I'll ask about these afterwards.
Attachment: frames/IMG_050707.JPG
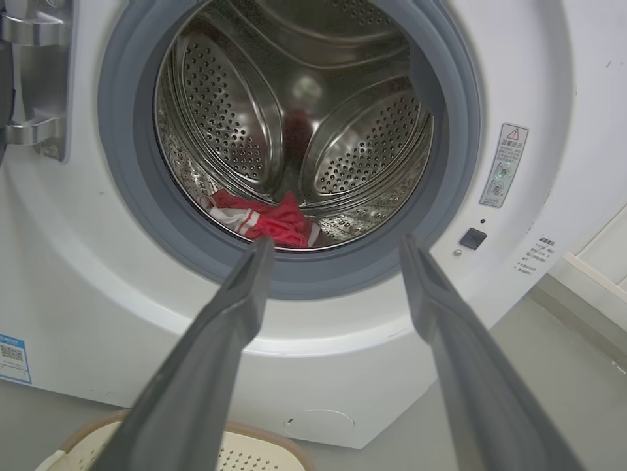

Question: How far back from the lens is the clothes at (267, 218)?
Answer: I'd say 457mm.

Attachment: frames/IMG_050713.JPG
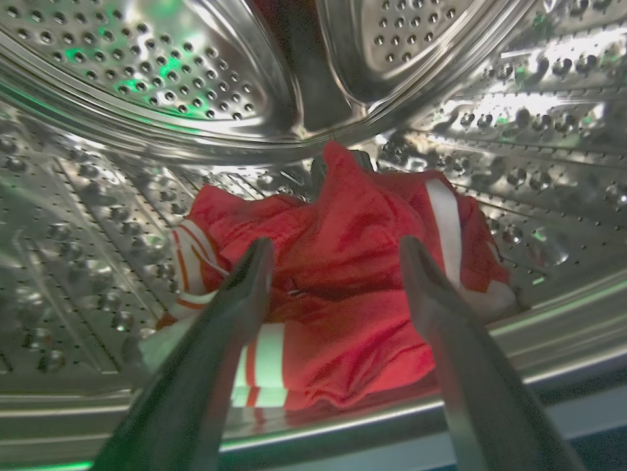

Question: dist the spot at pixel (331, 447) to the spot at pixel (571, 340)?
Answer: Just about 104mm.

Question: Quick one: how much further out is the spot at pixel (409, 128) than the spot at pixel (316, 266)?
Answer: Something like 159mm.

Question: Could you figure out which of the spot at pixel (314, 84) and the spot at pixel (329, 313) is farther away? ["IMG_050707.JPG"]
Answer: The spot at pixel (314, 84) is further away.

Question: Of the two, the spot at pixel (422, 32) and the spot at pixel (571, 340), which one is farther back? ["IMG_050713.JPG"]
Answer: That's the spot at pixel (422, 32).

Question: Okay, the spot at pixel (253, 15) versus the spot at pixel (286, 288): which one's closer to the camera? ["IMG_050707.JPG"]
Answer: The spot at pixel (286, 288) is closer.

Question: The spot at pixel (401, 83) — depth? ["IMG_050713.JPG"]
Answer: Somewhere near 326mm.

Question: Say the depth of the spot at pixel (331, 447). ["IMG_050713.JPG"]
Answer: Somewhere near 130mm.

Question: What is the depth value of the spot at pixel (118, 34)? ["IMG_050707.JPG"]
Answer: Its depth is about 245mm.

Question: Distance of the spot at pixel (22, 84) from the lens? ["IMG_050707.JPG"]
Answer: 260mm from the camera.

